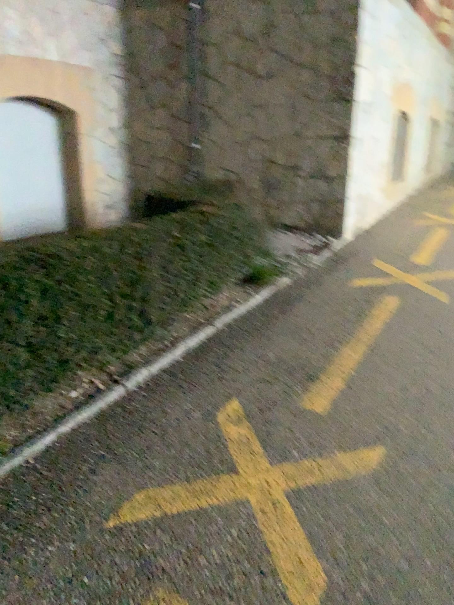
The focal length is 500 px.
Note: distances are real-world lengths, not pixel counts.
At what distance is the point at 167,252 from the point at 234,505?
1.63 metres

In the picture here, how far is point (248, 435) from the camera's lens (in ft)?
7.48

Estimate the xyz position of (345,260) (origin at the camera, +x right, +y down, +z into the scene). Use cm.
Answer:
(118, -36, 497)

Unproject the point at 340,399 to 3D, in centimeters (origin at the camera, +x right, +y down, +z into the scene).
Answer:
(61, 55, 267)

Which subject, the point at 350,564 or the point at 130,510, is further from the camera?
the point at 130,510

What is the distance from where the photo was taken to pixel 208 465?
7.11 feet

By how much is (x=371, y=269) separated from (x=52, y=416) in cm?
331

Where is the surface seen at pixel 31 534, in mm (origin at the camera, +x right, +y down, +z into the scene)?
(-702, 856, 1797)

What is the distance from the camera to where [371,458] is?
2.15 m

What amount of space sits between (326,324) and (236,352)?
0.83 m

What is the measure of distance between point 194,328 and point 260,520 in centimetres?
168

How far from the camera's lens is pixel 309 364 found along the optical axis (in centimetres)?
312

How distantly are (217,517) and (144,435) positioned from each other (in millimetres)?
635

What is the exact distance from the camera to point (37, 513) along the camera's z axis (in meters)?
1.88

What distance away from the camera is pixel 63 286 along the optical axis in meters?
2.42

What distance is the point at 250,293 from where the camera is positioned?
400cm

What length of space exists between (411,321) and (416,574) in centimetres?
233

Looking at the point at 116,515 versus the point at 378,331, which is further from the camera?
the point at 378,331

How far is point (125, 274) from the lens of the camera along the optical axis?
8.69 ft

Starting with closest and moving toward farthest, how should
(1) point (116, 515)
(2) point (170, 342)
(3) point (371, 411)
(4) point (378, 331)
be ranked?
(1) point (116, 515), (3) point (371, 411), (2) point (170, 342), (4) point (378, 331)

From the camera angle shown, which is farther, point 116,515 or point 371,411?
point 371,411

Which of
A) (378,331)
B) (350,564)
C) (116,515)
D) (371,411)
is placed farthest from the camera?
(378,331)

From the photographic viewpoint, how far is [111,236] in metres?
2.78
